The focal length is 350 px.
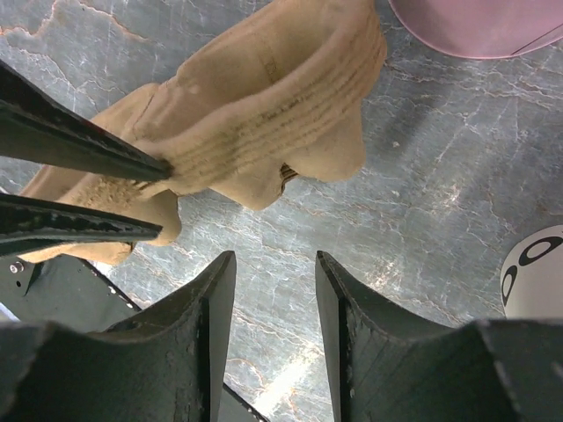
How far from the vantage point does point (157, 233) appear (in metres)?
0.116

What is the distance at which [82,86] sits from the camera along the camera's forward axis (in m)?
0.246

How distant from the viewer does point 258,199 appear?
15.2cm

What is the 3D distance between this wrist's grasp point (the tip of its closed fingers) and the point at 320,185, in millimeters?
70

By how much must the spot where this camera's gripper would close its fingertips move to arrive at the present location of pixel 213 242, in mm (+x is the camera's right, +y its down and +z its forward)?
(-44, 0, 90)

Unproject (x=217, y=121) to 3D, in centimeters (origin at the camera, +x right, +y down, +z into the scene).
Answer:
(-2.0, -2.8, 10.8)

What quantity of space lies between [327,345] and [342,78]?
8.7 centimetres

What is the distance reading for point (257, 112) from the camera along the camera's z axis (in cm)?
10.5

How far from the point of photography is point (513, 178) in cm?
16.8

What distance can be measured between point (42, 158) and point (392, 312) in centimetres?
11.6

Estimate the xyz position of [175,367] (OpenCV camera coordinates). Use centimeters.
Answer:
(-1.9, 2.9, 6.3)

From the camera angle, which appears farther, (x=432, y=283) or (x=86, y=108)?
(x=86, y=108)

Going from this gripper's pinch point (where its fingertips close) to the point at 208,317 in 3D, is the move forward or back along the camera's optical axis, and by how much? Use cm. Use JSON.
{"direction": "back", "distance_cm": 5.8}

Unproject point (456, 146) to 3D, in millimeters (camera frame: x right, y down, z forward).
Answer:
(89, -33, 173)

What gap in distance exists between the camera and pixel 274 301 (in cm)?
23.4

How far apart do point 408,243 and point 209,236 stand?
0.130m

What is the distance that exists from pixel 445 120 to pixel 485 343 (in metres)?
0.162

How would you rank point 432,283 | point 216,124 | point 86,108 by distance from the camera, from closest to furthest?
point 216,124 < point 432,283 < point 86,108

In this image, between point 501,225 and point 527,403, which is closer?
point 527,403

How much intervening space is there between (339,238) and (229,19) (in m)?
0.143

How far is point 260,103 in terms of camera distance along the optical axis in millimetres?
104

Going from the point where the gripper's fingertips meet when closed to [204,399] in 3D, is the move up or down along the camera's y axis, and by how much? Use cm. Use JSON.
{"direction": "down", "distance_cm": 2.7}

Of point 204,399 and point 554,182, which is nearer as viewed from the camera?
point 204,399

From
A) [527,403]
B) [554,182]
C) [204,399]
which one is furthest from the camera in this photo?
[554,182]

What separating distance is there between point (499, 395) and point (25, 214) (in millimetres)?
96

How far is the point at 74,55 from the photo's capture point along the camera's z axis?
0.794ft

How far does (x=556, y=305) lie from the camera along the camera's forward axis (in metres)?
0.116
